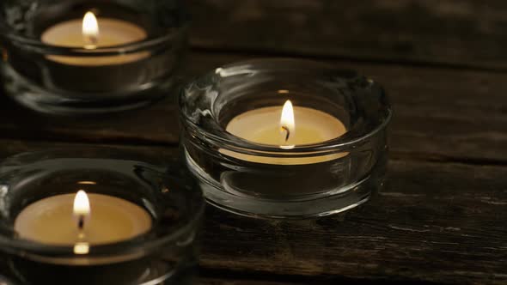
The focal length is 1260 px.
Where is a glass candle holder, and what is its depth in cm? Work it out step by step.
Location: (279, 150)
Opposite edges: (183, 130), (386, 145)
Span in pixels = sqrt((386 - 183)^2 + (145 - 130)^2) = 204 px
Real span ≈ 6.5 cm
Distance from the camera = focal length * real span / span in pixels = 1260 * 6.5 / 204 = 40.1 cm
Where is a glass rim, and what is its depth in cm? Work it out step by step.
Location: (268, 148)
Opposite edges: (179, 102), (387, 124)
Span in pixels = sqrt((387 - 179)^2 + (124 - 102)^2) = 209 px
Real span ≈ 6.5 cm
Distance from the camera = focal length * real span / span in pixels = 1260 * 6.5 / 209 = 39.2 cm
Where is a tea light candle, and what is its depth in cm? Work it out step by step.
Location: (81, 220)
Opposite edges: (15, 221), (151, 220)
Span in pixels = sqrt((151 - 15)^2 + (221 - 220)^2) = 136 px
Real span ≈ 4.0 cm
Distance from the camera = focal length * real span / span in pixels = 1260 * 4.0 / 136 = 37.1 cm
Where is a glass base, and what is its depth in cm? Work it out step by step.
Location: (288, 204)
Opposite edges: (205, 196), (375, 192)
Span in pixels = sqrt((375 - 205)^2 + (196 - 192)^2) = 170 px
Real span ≈ 5.4 cm
Distance from the camera = focal length * real span / span in pixels = 1260 * 5.4 / 170 = 40.0 cm
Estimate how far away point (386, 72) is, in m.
0.506
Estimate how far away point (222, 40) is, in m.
0.528
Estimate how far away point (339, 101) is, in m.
0.427
